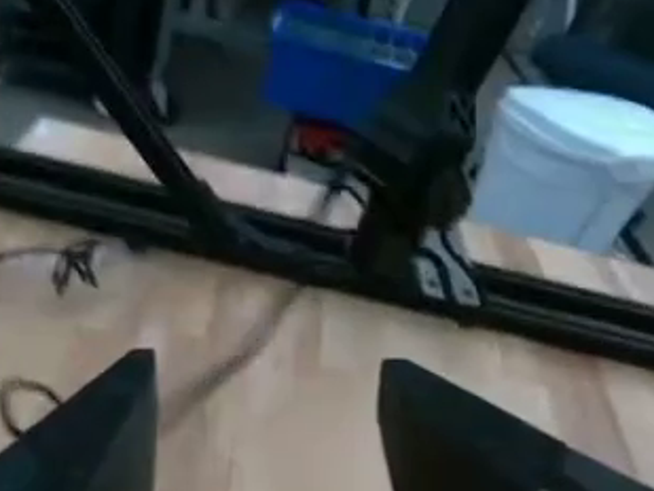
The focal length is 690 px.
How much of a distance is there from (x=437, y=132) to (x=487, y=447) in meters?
0.44

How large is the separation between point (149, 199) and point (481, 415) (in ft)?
1.75

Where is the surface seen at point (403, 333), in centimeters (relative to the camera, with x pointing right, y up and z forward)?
(5.8, -7.0, 56.2)

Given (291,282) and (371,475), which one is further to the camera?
(291,282)

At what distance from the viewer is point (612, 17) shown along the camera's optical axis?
2758 millimetres

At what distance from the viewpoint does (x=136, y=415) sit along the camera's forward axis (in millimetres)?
81

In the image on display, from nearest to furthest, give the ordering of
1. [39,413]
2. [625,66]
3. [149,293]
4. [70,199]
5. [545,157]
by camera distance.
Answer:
1. [39,413]
2. [149,293]
3. [70,199]
4. [545,157]
5. [625,66]

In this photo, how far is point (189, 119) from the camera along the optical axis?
2491 millimetres

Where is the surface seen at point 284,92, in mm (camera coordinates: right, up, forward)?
(-126, 431, 1957)

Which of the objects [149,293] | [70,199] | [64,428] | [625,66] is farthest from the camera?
[625,66]

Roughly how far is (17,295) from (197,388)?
0.15 meters

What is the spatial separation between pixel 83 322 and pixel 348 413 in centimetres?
19.3

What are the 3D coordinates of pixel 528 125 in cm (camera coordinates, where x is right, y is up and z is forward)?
(44.3, 26.9, 165.8)

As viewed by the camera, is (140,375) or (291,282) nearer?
(140,375)

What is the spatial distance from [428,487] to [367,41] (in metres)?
2.07

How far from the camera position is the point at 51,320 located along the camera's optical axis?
0.45 m

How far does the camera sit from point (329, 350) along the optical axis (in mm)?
518

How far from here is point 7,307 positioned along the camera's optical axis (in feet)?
1.48

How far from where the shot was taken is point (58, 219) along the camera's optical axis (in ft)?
1.78

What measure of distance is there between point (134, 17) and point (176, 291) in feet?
6.73

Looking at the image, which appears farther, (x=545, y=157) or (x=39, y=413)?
(x=545, y=157)

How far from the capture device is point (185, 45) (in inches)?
122.46

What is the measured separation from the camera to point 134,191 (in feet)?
1.93
